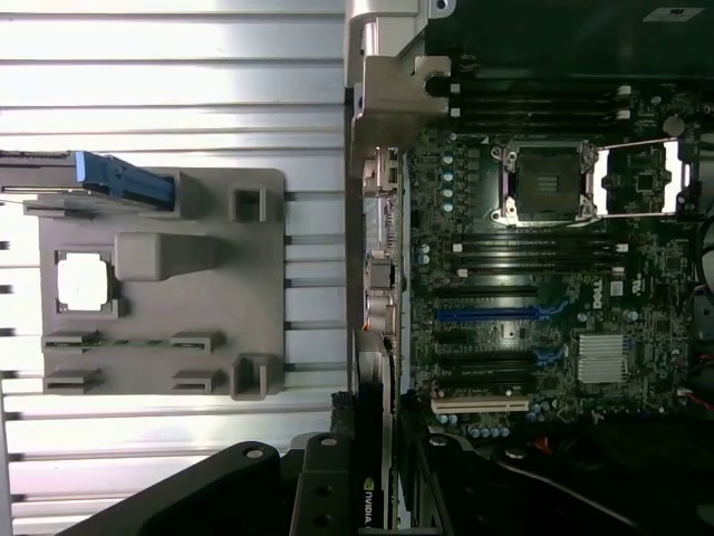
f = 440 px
Query: How wide must the gripper open to fit around the motherboard?
Result: 26.6 centimetres
Query: What's the range from the camera to the motherboard?
Result: 39.3 centimetres
